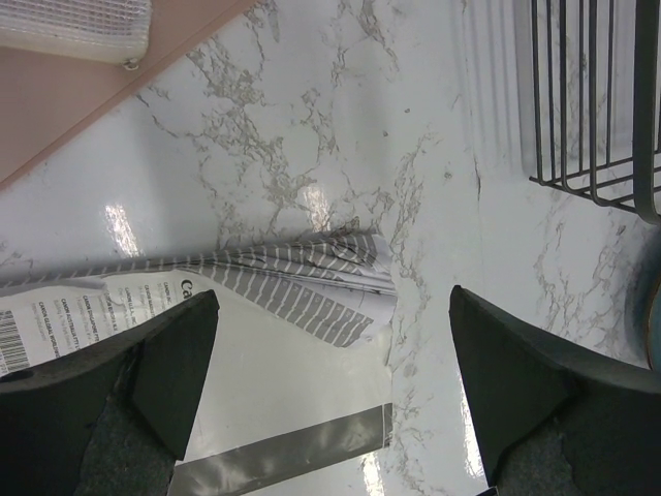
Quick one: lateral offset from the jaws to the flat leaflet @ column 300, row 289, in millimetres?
left by 21 millimetres
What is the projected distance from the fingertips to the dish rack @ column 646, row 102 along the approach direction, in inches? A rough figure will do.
4 inches
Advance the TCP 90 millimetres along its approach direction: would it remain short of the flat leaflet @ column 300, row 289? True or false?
false
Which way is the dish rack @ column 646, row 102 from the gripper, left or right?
right
